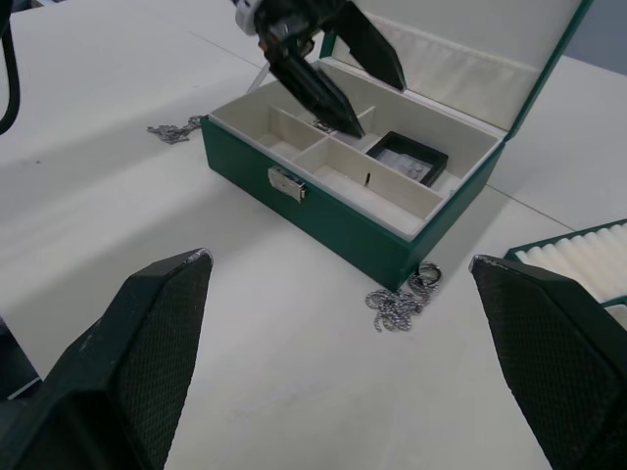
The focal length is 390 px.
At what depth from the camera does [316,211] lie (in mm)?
304

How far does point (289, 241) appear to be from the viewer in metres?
0.326

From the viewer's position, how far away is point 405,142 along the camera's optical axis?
39.2cm

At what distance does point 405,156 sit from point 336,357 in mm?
222

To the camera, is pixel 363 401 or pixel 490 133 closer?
pixel 363 401

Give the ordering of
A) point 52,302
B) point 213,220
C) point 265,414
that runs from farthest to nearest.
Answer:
point 213,220
point 52,302
point 265,414

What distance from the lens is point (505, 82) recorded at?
13.23 inches

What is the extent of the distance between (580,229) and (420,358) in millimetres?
213

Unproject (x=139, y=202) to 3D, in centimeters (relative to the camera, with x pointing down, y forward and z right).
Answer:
(-2.9, 34.8, -15.9)

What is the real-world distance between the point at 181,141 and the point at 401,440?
34.8 cm

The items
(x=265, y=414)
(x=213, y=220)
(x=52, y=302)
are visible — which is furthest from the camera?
(x=213, y=220)

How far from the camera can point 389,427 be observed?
0.764 ft

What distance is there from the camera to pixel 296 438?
0.226m

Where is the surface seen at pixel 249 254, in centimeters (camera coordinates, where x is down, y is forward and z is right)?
(1.6, 31.6, -5.3)

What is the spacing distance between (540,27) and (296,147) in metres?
0.237

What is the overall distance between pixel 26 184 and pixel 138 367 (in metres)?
0.387

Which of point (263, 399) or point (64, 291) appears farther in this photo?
point (64, 291)

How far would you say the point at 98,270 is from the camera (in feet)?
0.977

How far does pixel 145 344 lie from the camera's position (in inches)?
2.50

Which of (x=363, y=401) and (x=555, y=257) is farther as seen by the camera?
(x=555, y=257)

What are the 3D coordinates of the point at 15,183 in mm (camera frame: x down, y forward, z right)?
(-48, 356, -281)

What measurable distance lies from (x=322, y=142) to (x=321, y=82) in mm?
118

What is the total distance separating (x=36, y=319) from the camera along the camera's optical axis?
0.269m
